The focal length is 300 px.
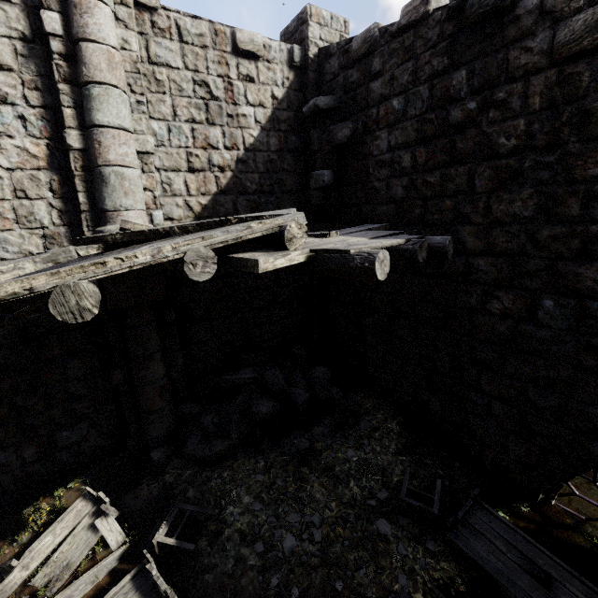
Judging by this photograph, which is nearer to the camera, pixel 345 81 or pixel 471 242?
pixel 471 242

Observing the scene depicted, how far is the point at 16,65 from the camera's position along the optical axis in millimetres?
4715

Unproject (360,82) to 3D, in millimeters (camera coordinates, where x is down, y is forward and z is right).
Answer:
(-4519, 6246, 1278)

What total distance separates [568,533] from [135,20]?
10872 millimetres

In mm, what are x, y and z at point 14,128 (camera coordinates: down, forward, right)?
(-2747, 4816, -4583)

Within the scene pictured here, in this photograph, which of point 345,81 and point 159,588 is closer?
point 159,588

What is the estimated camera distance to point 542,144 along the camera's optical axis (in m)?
3.95

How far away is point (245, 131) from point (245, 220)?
163 inches

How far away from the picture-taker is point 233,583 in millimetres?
4168

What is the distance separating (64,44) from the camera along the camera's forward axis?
188 inches

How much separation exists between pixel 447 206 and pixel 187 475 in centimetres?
688

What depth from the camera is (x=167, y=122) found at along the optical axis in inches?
235

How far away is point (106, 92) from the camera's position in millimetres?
4887

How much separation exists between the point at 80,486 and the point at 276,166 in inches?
313

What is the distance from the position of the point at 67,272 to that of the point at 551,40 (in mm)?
5878

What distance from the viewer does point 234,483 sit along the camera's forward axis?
5.55 meters

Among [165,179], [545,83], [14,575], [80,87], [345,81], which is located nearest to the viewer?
[545,83]

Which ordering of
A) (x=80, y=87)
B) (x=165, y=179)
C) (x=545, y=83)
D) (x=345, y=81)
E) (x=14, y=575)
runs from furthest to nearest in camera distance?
(x=345, y=81) → (x=165, y=179) → (x=80, y=87) → (x=14, y=575) → (x=545, y=83)

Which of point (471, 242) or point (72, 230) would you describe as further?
point (72, 230)

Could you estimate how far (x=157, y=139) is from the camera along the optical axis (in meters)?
5.93

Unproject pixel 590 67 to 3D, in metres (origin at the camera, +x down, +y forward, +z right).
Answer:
(-2.70, 3.49, 3.41)

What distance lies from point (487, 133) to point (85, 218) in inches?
264

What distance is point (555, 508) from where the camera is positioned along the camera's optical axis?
4777mm
